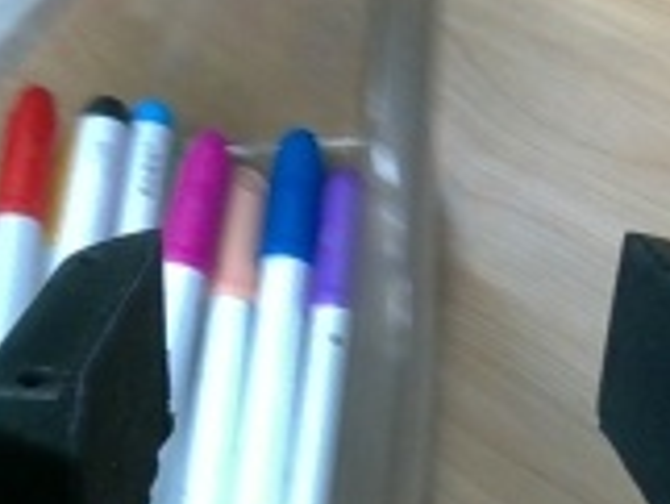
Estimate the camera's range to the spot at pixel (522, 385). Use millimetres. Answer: 252mm
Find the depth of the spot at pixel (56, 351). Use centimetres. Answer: 7.5cm
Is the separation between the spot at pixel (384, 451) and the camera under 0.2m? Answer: yes
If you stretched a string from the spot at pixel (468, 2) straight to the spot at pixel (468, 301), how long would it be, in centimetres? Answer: 11.5cm
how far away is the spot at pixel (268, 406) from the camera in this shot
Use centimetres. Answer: 24.4cm
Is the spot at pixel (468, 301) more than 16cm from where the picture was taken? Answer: yes
